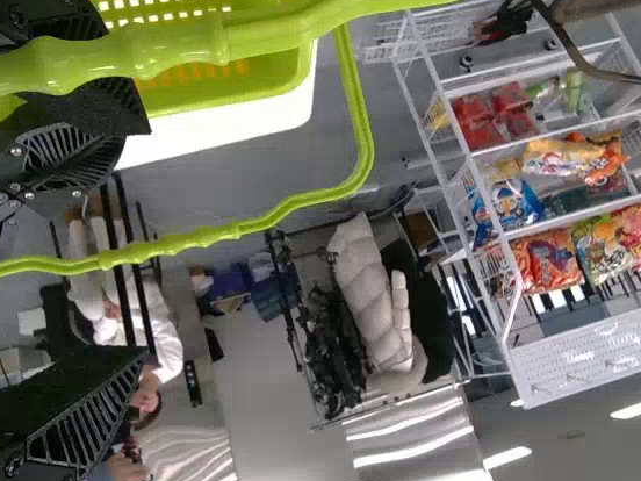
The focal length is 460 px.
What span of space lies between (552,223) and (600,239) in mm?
274

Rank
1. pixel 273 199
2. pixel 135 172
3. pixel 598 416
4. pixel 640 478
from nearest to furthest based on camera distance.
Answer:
1. pixel 135 172
2. pixel 273 199
3. pixel 640 478
4. pixel 598 416

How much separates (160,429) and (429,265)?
2.518 meters

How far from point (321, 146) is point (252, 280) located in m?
1.944

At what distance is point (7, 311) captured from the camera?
11.822 feet

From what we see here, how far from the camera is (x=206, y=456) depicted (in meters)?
3.479

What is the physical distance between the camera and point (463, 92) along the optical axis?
63.10 inches

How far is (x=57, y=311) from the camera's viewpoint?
3301 millimetres

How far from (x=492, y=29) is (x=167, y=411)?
131.32 inches

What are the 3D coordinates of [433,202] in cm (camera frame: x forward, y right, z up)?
(400.3, 98.1, 32.8)

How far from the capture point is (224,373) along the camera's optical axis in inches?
188.66

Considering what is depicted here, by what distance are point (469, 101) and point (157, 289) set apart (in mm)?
1890

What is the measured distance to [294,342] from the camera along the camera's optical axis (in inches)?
142.09

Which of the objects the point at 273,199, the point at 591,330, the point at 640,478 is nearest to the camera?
the point at 591,330

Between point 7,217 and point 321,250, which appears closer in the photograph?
point 7,217

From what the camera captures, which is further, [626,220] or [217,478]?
[217,478]

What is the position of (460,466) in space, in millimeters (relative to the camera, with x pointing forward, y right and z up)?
(3626, 1106, -1791)

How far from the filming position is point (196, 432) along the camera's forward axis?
3513mm

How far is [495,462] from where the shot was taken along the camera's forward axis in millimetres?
5081

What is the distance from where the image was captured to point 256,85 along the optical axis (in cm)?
37.7

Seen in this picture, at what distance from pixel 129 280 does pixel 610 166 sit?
2.183 meters

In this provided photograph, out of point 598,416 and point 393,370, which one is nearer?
point 393,370

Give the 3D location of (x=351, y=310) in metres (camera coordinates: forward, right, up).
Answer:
(3.474, 0.230, -0.533)
